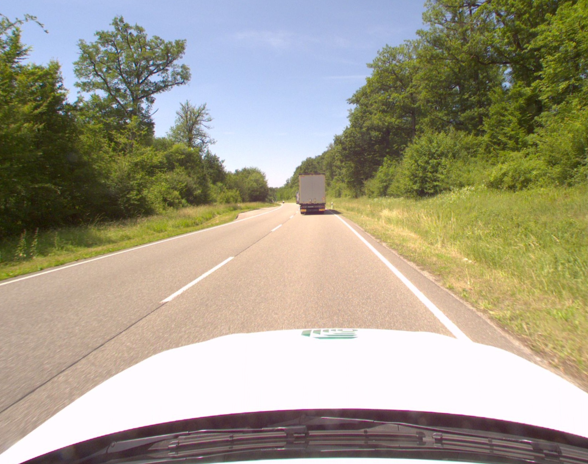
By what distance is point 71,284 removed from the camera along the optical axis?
7.25 m

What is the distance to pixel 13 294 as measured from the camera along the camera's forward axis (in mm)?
6604

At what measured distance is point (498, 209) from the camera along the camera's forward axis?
13.2 metres

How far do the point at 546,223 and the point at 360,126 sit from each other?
201ft

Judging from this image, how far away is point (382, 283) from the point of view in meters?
6.15

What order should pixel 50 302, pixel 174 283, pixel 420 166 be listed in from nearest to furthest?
pixel 50 302
pixel 174 283
pixel 420 166

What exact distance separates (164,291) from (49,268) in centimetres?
480

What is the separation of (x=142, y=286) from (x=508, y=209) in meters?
12.4

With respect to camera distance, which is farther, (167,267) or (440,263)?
(167,267)

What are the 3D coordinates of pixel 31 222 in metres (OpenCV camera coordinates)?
(-14.26, -0.65, 20.62)

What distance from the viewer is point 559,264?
6.66 metres

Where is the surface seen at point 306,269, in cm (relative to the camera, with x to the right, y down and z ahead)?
(32, 78, 756)

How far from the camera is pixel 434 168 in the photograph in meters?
25.7

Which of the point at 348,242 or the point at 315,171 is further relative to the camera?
the point at 315,171

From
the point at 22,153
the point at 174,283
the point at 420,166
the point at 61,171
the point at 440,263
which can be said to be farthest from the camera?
the point at 420,166

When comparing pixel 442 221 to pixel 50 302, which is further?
pixel 442 221

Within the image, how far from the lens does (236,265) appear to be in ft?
27.6

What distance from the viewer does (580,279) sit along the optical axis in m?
5.70

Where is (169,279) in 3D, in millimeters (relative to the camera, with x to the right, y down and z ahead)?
(-2409, 887, 7242)

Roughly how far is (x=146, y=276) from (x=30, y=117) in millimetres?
11942

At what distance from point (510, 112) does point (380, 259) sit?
22.1 metres

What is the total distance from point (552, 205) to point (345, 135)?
58.1 m

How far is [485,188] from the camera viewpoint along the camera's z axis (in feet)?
57.9
